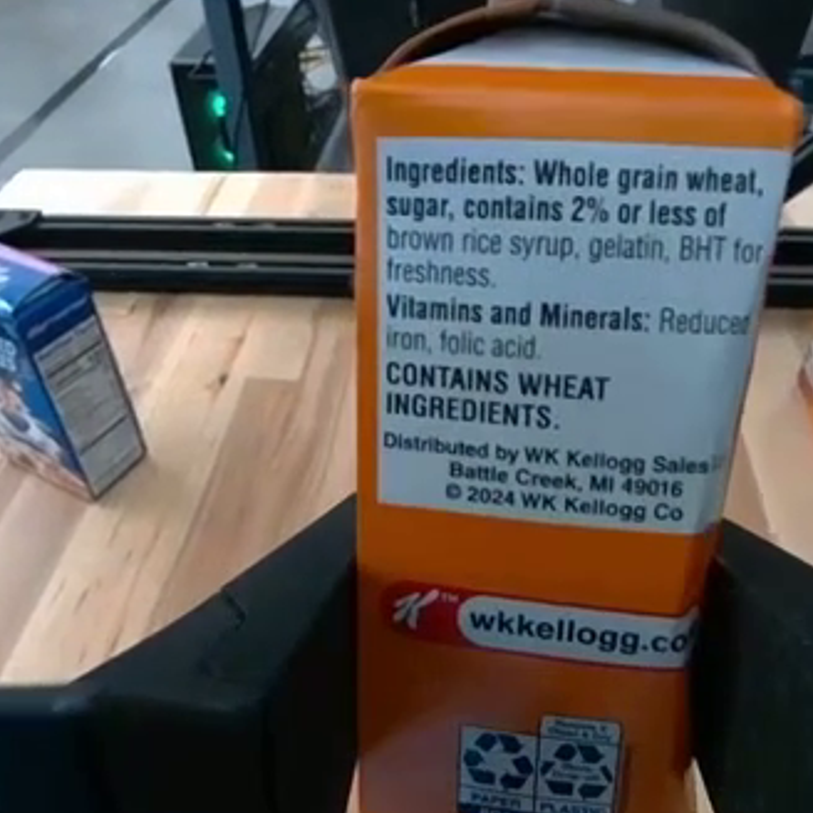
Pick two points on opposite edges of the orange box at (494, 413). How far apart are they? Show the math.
True span ≈ 3.6 cm
Endpoints: (360, 413), (737, 413)
Apparent span = 737 - 360 = 377 px
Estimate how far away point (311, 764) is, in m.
0.072
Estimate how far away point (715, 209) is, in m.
0.070
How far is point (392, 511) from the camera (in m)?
0.083
